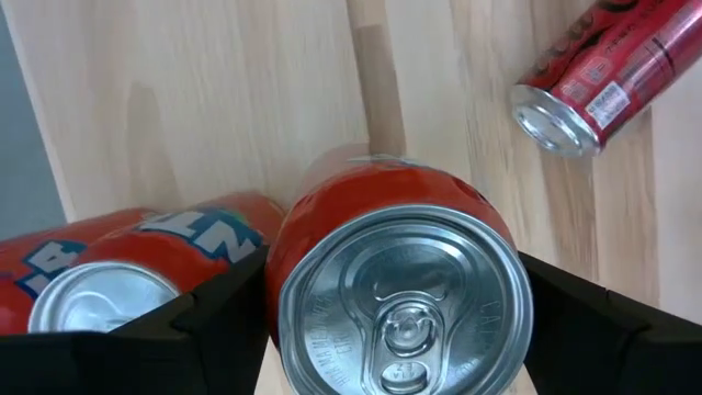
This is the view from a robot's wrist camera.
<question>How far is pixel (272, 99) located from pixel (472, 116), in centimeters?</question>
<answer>13.7cm</answer>
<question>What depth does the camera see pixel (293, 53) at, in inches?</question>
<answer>8.4in</answer>
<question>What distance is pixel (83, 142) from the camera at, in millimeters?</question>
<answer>231mm</answer>
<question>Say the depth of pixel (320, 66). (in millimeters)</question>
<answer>211mm</answer>
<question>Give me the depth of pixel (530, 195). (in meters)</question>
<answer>0.251m</answer>
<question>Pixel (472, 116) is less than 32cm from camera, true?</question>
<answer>Yes</answer>
